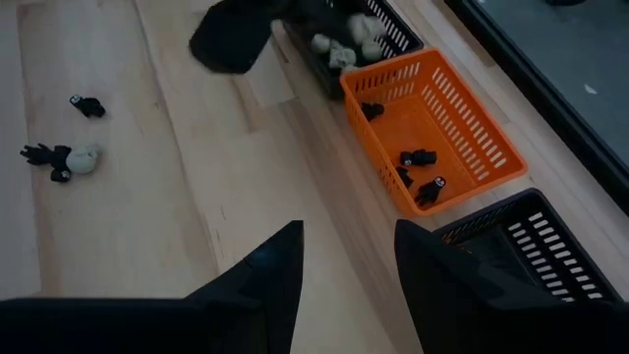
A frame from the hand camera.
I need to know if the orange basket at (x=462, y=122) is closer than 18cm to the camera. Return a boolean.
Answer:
False
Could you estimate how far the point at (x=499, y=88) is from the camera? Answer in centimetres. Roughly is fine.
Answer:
Around 38cm.
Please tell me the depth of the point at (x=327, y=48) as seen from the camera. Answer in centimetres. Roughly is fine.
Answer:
Approximately 38cm.
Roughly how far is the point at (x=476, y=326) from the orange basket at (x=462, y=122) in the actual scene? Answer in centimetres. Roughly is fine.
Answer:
About 30cm, straight-line.
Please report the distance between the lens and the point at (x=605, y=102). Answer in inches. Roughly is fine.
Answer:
The camera is 51in from the point at (x=605, y=102).
